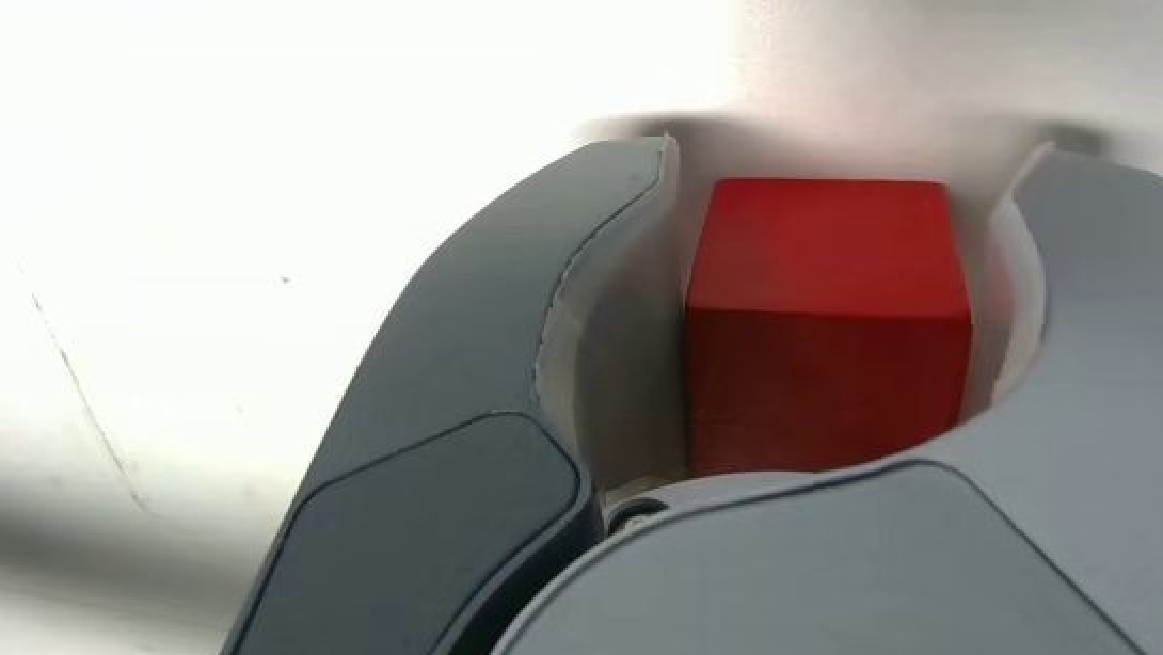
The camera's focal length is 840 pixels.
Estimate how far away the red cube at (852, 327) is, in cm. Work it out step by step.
Physical span ≈ 3.9 cm
Endpoints: (686, 327), (969, 327)
Span in pixels = 969 − 686 = 283 px
Distance from the camera = focal length × physical span ÷ span in pixels = 840 × 3.9 ÷ 283 = 11.6 cm
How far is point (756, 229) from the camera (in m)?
0.132
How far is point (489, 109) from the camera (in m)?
0.152
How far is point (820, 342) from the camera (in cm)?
11.5
